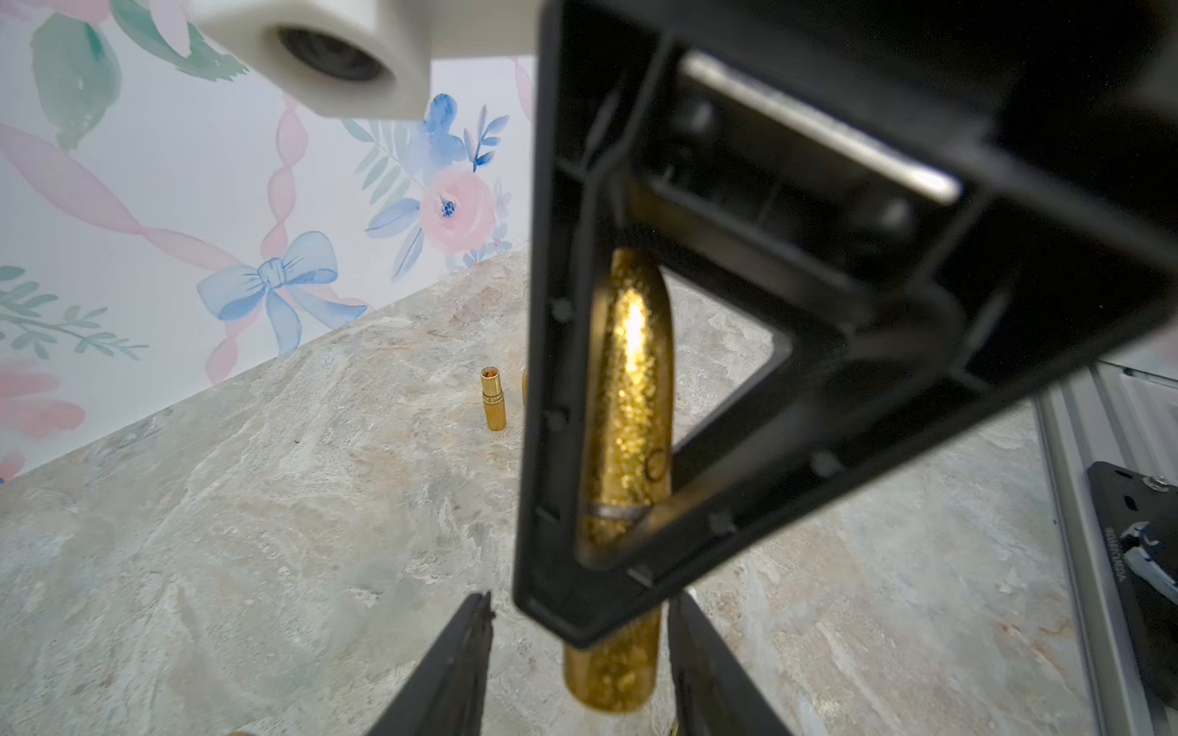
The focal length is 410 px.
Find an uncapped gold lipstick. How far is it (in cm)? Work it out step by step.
Location: (492, 398)
Opposite edges: (490, 366), (496, 430)
Apparent span = √((496 − 490)² + (430 − 366)²) = 64 px
Actual span ≈ 5.9 cm
Depth = focal length × actual span ÷ apparent span = 410 × 5.9 ÷ 64 = 37.8 cm
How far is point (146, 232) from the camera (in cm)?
38.0
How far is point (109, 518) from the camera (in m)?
0.319
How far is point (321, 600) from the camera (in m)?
0.272
